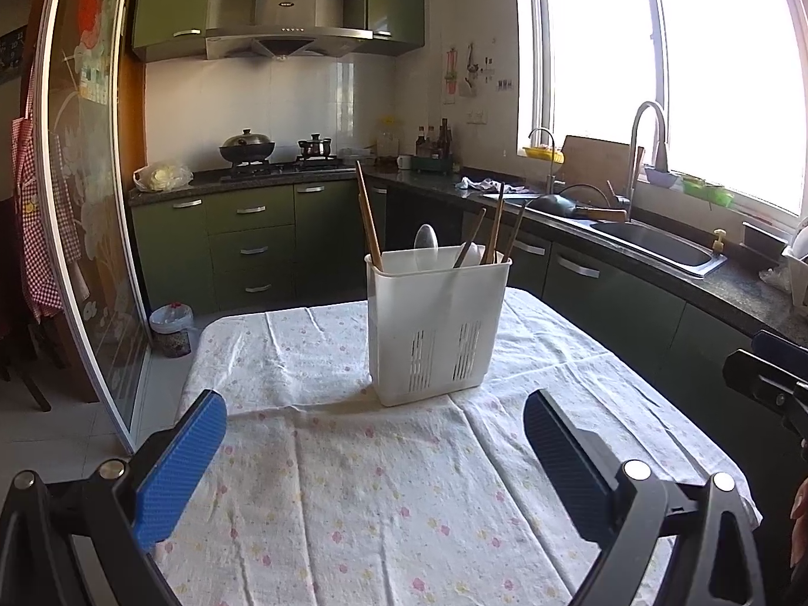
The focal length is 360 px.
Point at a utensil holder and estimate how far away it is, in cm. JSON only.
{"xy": [438, 328], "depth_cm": 35.8}
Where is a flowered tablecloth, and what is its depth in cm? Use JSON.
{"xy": [378, 515], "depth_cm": 26.1}
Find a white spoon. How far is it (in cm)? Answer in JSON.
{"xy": [426, 244], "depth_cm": 38.8}
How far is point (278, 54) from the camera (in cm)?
178.9
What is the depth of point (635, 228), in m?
0.976
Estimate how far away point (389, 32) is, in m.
1.811
